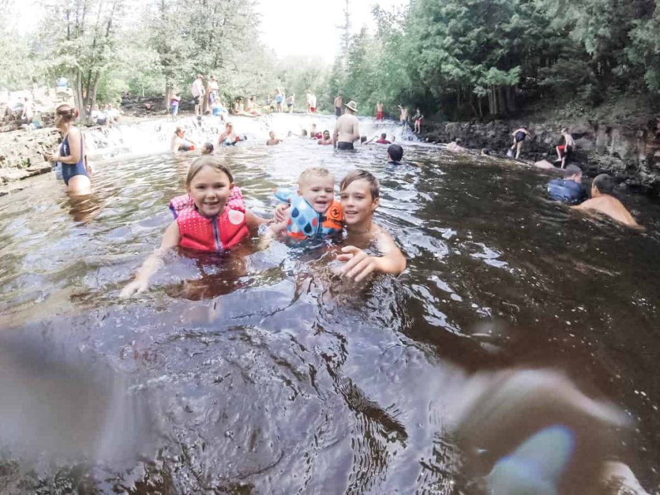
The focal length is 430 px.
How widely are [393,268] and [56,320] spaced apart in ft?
7.65

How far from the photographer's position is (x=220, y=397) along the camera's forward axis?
209 cm

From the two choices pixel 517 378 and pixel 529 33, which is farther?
pixel 529 33

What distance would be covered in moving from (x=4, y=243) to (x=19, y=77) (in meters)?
17.0

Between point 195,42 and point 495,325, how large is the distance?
27823 millimetres

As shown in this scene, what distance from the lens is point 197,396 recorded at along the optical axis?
2.11 metres

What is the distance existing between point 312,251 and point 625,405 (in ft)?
8.38

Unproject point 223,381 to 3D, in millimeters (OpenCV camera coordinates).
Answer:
(-546, 691, 2203)

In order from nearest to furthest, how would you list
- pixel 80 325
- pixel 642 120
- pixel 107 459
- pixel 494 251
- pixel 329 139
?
pixel 107 459 → pixel 80 325 → pixel 494 251 → pixel 642 120 → pixel 329 139

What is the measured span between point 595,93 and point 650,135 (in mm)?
5380

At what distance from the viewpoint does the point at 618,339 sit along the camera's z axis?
272cm

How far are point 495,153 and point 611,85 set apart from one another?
388 centimetres

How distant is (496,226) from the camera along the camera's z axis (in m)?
5.26

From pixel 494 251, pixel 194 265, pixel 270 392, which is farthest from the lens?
pixel 494 251

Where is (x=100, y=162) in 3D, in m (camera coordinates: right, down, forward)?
(-6.44, -2.38, 12.00)

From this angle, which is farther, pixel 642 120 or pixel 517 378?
pixel 642 120

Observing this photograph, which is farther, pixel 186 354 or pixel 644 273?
pixel 644 273

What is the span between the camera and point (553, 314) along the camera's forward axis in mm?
3002

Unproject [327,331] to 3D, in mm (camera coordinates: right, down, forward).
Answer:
(-14, 526, 2680)

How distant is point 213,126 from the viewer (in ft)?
62.8

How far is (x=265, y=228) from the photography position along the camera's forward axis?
449 cm

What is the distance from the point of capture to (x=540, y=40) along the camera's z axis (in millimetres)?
16109

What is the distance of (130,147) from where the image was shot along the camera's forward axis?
49.7ft
